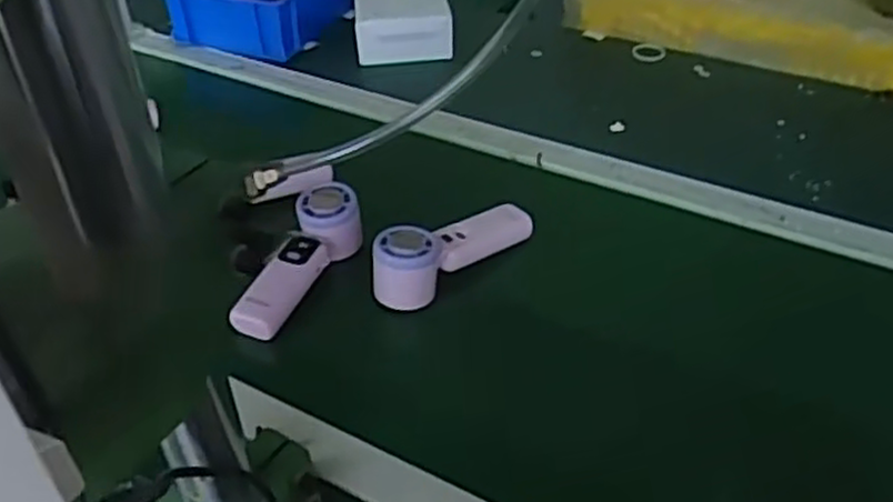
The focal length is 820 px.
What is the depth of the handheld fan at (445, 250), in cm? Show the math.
Edge pixels: (372, 263), (533, 230)
Actual size ≈ 14.8 cm
Size in the image = √((533 − 372)² + (263 − 230)²) = 164 px
Depth = focal length × actual size ÷ size in the image = 820 × 14.8 ÷ 164 = 74.0 cm
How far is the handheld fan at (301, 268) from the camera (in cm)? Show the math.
Edge pixels: (349, 186), (258, 340)
Actual size ≈ 15.8 cm
Size in the image = √((349 − 258)² + (340 − 186)²) = 179 px
Depth = focal length × actual size ÷ size in the image = 820 × 15.8 ÷ 179 = 72.4 cm
